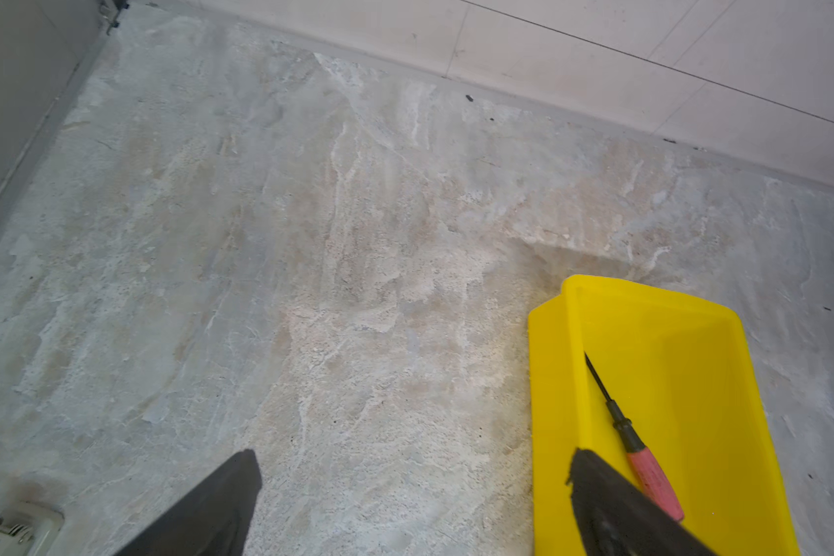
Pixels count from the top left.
Input: How far to the side of the end effector does the bin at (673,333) lie?
Output: 0.269 metres right.
Input: How far to the side of the end effector does the screwdriver handle lie?
Output: 0.212 metres right.
Input: vertical offset of the screwdriver handle from the tool axis in the tool frame?
Output: 0.194 metres down.
Input: Please estimate how far the bin lies ahead of the gripper tips along its pointing axis.
Output: Around 0.216 metres.
Input: How far is it, along the gripper's heading, from the fingertips to the screwdriver handle?
Output: Around 0.124 metres.
